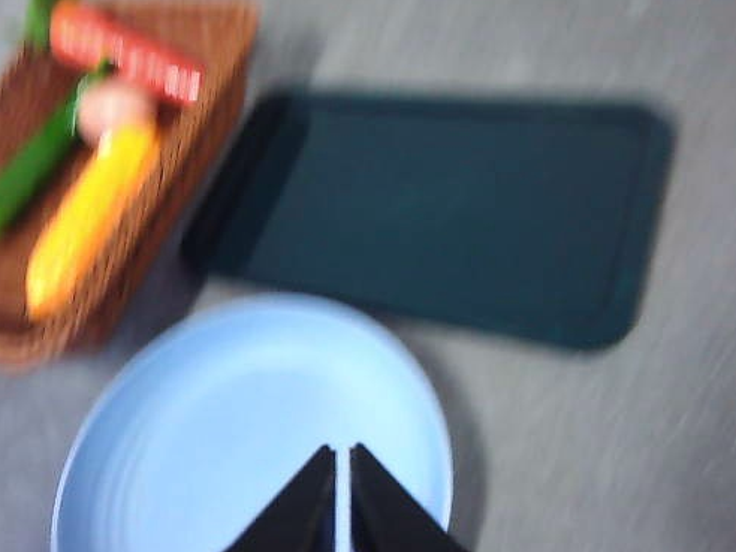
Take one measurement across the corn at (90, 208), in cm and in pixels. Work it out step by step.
Physical size ≈ 14.3 cm
Edges: (28, 310), (144, 124)
Size in the image = √((144 - 28)² + (310 - 124)²) = 219 px
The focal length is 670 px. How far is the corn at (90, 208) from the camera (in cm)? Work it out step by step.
Depth = focal length · physical size / size in the image = 670 · 14.3 / 219 = 43.7 cm
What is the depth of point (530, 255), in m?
0.35
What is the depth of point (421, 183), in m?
0.40
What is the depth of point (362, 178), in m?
0.41
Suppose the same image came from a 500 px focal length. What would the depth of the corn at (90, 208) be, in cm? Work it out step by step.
Depth = focal length · physical size / size in the image = 500 · 14.3 / 219 = 32.6 cm
